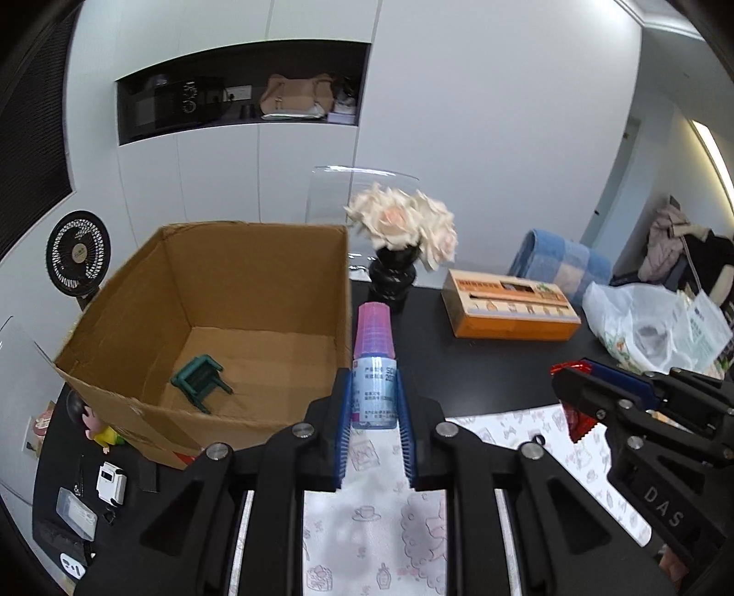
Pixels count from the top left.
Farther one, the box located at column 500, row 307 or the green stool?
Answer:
box
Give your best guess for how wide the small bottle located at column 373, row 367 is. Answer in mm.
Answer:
19
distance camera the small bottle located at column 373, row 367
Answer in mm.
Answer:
121
